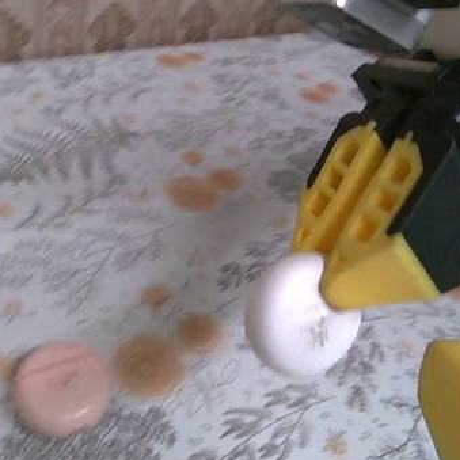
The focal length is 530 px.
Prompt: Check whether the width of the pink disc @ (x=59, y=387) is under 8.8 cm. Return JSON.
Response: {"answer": true}

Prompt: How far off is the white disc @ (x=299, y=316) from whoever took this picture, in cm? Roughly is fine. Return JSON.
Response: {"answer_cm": 19}

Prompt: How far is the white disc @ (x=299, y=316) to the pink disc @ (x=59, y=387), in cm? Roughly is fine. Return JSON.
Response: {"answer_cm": 13}

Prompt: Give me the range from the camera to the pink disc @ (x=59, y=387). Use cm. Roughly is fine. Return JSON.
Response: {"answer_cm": 26}

